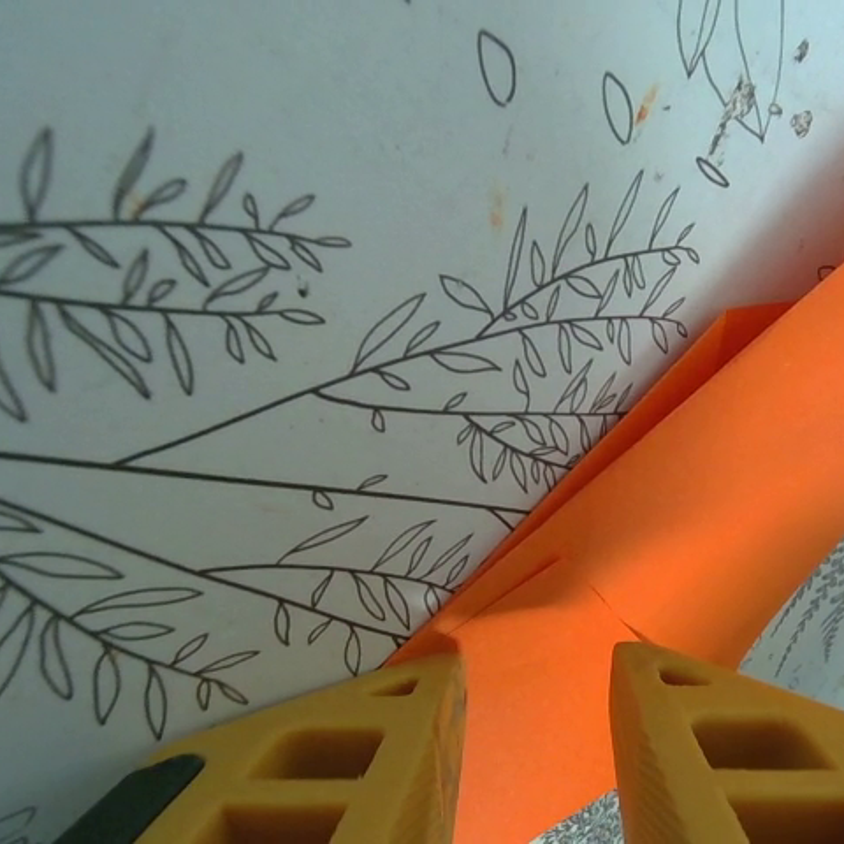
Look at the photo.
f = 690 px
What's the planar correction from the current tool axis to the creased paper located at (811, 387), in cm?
right by 4.5 cm / up by 2.8 cm
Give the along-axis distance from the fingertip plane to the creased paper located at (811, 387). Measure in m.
0.035 m
